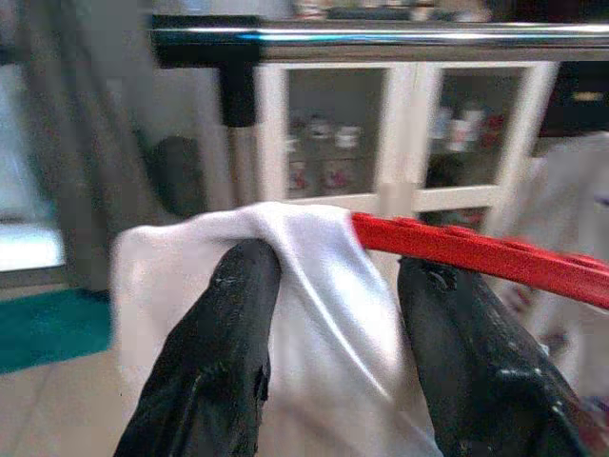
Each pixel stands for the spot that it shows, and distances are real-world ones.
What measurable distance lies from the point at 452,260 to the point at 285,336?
0.144 ft

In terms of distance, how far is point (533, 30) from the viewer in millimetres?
213

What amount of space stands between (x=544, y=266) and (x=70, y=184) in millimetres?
1176

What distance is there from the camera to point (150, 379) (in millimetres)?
62

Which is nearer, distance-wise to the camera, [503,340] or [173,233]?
[503,340]

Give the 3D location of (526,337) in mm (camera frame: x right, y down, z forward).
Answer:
(35, 17, 62)

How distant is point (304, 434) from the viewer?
97mm

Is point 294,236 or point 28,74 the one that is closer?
point 294,236

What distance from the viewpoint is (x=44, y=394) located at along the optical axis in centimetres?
99.5

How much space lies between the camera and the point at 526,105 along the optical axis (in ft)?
3.179

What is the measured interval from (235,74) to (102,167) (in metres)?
0.987

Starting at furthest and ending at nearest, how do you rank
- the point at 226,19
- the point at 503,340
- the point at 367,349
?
the point at 226,19 > the point at 367,349 > the point at 503,340

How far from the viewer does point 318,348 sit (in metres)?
0.095

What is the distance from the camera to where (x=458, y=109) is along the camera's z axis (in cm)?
105.1

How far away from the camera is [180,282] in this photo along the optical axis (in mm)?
114

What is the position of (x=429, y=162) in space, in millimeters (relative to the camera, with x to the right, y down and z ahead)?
(331, -181, 1051)

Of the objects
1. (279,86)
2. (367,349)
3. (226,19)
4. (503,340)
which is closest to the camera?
(503,340)

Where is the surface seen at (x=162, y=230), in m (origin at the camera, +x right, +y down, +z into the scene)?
(-0.049, 0.001, 0.130)

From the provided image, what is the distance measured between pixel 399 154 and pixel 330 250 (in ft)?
3.023

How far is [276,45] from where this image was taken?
0.627ft

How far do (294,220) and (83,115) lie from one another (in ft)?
3.536

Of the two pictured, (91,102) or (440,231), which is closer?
(440,231)

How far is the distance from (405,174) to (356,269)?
0.941 meters
